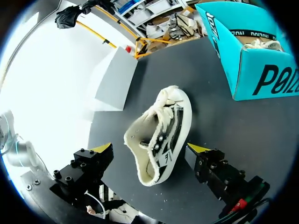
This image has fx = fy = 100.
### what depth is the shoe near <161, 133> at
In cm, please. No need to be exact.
18 cm

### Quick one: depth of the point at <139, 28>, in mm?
1713 mm

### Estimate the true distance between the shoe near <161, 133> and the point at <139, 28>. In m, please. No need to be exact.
2.51 m

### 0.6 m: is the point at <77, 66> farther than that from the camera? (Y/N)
Y

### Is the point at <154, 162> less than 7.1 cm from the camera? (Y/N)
N

